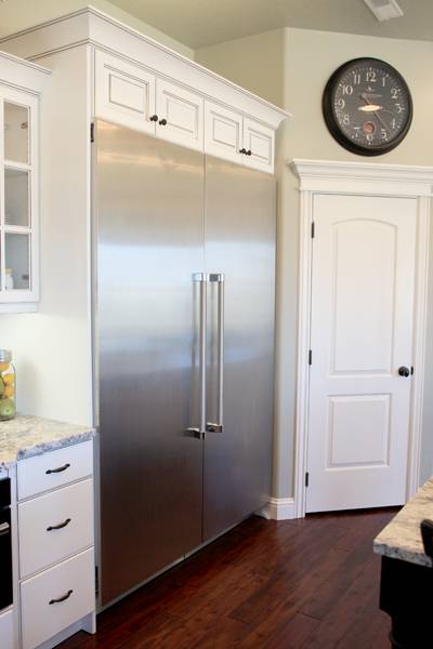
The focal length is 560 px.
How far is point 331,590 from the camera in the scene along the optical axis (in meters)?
2.73

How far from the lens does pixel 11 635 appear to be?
200 centimetres

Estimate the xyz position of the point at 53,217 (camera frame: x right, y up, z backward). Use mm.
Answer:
(-701, 459, -2398)

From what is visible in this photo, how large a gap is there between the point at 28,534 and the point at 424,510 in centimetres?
141

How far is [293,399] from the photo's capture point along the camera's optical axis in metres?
3.55

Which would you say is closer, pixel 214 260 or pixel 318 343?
pixel 214 260

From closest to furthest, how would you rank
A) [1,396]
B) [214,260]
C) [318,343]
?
[1,396] → [214,260] → [318,343]

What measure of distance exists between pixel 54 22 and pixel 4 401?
1604 millimetres

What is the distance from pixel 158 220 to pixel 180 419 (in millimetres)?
970

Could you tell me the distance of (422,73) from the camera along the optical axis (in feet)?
11.8

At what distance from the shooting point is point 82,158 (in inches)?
89.6

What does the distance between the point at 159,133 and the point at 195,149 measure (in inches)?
10.5

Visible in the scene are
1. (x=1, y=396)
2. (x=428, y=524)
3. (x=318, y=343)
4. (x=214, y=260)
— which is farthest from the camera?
(x=318, y=343)

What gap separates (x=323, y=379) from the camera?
359 cm

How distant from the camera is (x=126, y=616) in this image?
8.14ft

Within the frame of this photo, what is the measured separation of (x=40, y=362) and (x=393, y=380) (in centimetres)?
231

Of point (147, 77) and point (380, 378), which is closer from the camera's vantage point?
point (147, 77)

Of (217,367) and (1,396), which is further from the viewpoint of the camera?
(217,367)

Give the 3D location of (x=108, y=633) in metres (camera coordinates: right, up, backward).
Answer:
(-0.46, -1.31, -2.36)

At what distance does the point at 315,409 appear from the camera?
3.60 metres

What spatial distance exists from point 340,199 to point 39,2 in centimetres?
199

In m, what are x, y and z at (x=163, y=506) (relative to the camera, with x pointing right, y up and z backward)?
(-0.25, -0.88, -2.69)

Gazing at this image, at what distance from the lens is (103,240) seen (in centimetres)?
231
